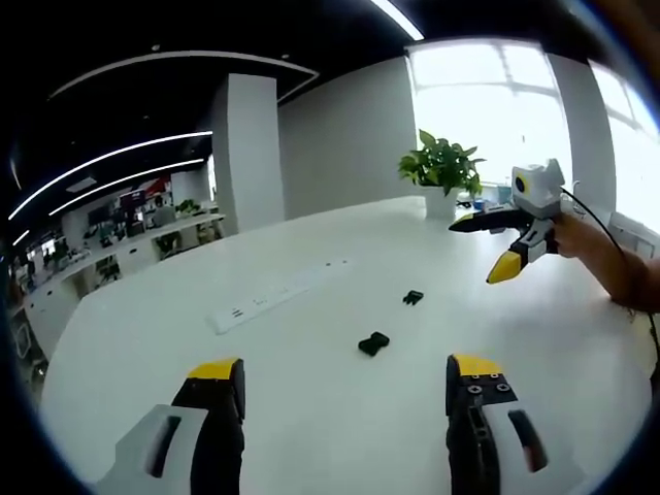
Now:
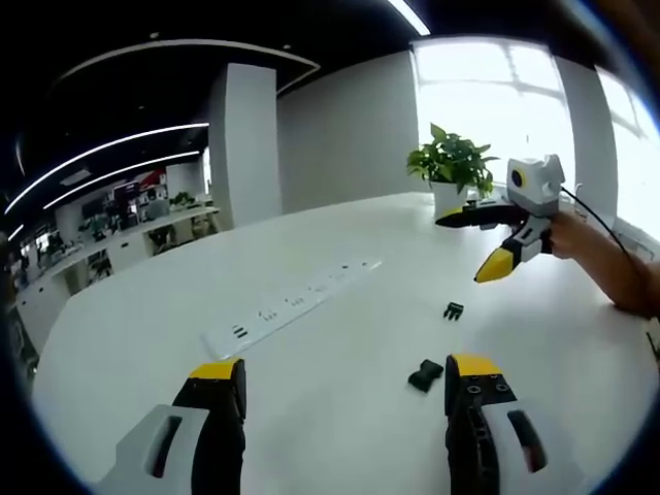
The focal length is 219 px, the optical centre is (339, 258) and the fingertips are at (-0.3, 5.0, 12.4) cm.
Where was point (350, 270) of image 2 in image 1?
[345, 272]
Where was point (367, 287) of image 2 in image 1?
[361, 288]
